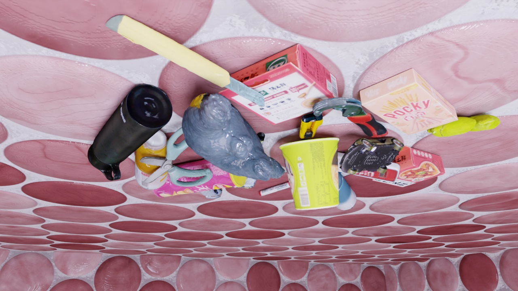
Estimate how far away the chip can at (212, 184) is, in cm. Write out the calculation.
Opposite edges: (153, 191), (251, 178)
Actual size across the line of sight ≈ 21.5 cm
Size in the image = √((251 − 153)² + (191 − 178)²) = 99 px
Focal length ≈ 370 px
Depth = focal length × actual size ÷ size in the image = 370 × 21.5 ÷ 99 = 80.4 cm
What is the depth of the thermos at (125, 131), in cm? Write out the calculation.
Opposite edges: (162, 90), (95, 168)
Actual size across the line of sight ≈ 16.9 cm
Size in the image = √((162 − 95)² + (168 − 90)²) = 103 px
Depth = focal length × actual size ÷ size in the image = 370 × 16.9 ÷ 103 = 60.7 cm
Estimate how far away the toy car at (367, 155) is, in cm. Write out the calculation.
Opposite edges: (340, 167), (403, 144)
Actual size across the line of sight ≈ 12.4 cm
Size in the image = √((403 − 340)² + (167 − 144)²) = 67 px
Depth = focal length × actual size ÷ size in the image = 370 × 12.4 ÷ 67 = 68.5 cm
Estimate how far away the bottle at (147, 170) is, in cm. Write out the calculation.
Opposite edges: (157, 131), (157, 188)
Actual size across the line of sight ≈ 11.0 cm
Size in the image = 188 − 131 = 57 px
Depth = focal length × actual size ÷ size in the image = 370 × 11.0 ÷ 57 = 71.4 cm
